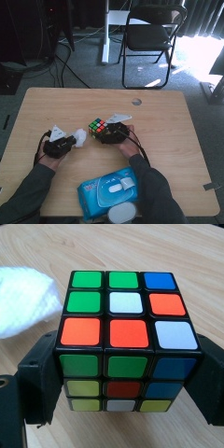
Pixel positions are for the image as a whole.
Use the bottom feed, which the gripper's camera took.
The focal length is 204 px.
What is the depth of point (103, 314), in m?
0.080
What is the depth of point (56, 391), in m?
0.075
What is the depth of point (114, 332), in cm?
7.3
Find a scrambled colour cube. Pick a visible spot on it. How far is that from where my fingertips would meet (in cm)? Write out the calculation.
Where the fingertips would meet: pixel (117, 347), depth ~ 11.2 cm
Scrambled colour cube: pixel (123, 341), depth ~ 7.0 cm
Ahead = object depth - fingertip depth = 7.0 - 11.2 = -4.2 cm
Right of the fingertips ~ -0.1 cm
Down from the fingertips ~ -0.5 cm
Straight-line distance = sqrt(ahead**2 + right**2 + down**2) = sqrt((-4.2)**2 + (-0.1)**2 + (-0.5)**2) = 4.2 cm
